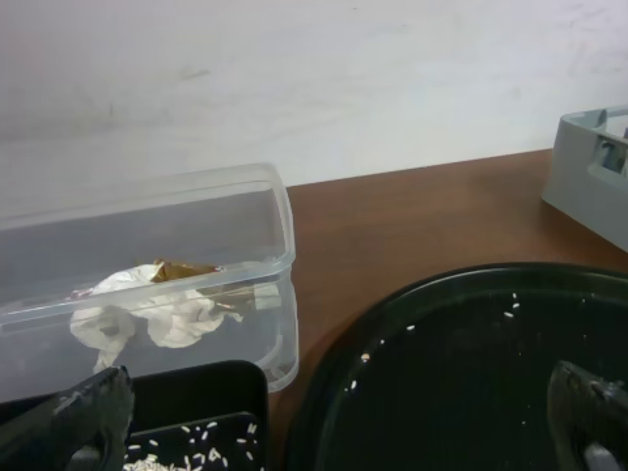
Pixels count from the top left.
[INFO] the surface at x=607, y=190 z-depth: 41.3 cm
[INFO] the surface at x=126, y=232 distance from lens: 44.0 cm
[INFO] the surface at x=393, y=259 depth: 43.8 cm
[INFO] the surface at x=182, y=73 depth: 53.7 cm
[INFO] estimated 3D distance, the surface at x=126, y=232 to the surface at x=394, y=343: 28.8 cm
